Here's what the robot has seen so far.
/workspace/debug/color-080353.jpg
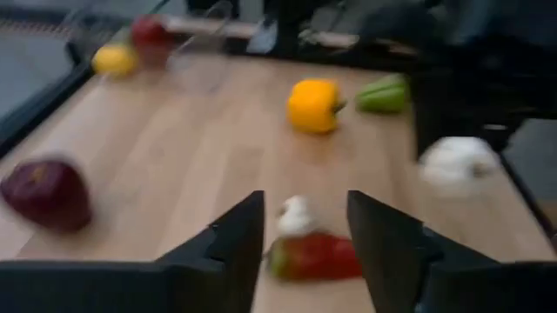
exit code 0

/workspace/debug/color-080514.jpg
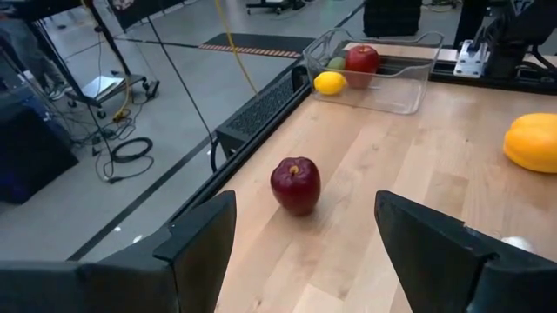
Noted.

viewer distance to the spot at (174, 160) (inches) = 77.3
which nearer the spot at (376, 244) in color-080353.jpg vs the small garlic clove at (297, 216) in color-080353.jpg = spot at (376, 244) in color-080353.jpg
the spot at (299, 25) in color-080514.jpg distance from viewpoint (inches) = 143.1
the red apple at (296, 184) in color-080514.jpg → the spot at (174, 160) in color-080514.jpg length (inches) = 69.6
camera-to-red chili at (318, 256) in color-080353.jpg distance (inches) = 11.1
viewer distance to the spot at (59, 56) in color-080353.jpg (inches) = 88.0
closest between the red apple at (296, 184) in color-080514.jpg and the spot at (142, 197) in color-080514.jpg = red apple at (296, 184) in color-080514.jpg
